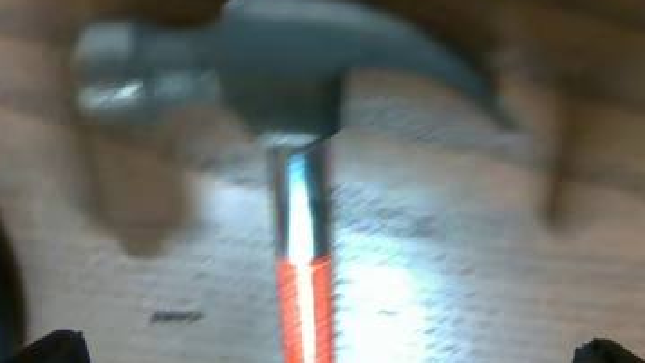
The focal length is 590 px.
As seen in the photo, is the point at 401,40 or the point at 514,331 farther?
the point at 514,331

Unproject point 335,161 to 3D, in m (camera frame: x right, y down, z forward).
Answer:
(0.002, -0.004, 0.107)

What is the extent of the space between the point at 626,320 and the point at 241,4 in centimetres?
9.9

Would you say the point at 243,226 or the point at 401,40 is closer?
the point at 401,40

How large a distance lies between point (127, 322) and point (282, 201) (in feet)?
0.161

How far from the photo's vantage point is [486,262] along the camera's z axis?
11.5 centimetres

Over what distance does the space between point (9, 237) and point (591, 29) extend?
4.45 inches

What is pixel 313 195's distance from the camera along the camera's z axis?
9.9cm

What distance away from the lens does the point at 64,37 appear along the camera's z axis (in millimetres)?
98

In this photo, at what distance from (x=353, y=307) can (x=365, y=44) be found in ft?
0.185

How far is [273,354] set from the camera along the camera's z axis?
4.98 inches

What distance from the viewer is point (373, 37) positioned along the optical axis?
88 millimetres

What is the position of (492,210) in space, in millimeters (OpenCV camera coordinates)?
(32, 5, 110)

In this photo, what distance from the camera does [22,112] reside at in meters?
0.104

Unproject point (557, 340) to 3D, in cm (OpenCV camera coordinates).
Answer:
(4.9, 3.3, 12.3)

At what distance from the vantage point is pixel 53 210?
0.112 metres

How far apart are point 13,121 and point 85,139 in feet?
0.042

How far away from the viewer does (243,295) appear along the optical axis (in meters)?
0.120

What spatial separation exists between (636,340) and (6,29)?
135mm

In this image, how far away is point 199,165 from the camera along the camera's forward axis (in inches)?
4.23
